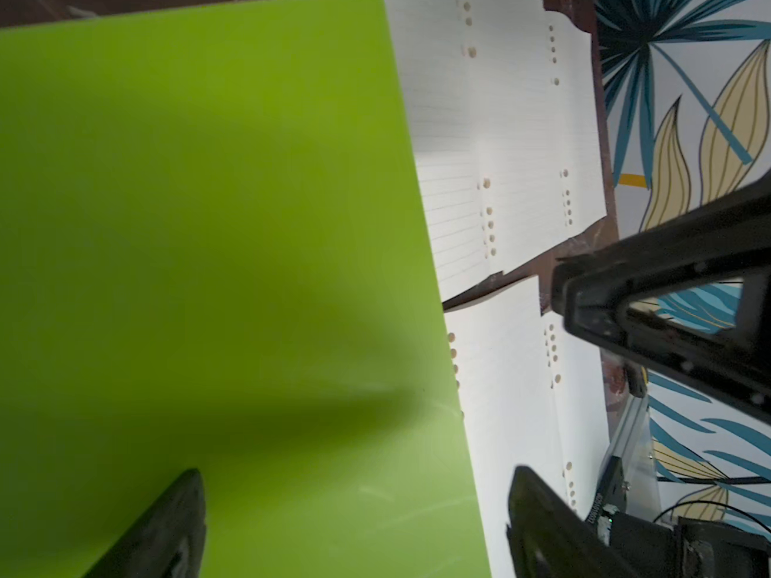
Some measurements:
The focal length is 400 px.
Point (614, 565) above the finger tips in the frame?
no
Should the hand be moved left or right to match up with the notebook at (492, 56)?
right
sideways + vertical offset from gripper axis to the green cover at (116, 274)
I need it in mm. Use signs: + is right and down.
[-58, -42]
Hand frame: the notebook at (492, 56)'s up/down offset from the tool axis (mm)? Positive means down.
-81
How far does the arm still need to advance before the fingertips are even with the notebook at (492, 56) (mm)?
272
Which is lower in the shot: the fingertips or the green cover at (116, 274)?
the fingertips
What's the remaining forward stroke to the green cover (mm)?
22
